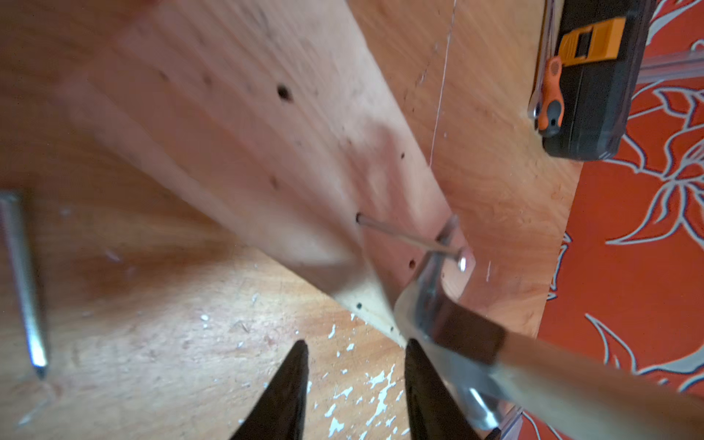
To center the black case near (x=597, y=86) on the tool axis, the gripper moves 288 mm to the right and 82 mm up.
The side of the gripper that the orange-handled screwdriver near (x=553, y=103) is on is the right.
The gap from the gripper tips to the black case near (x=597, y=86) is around 398 mm.
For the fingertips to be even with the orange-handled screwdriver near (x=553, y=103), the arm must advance 261 mm.
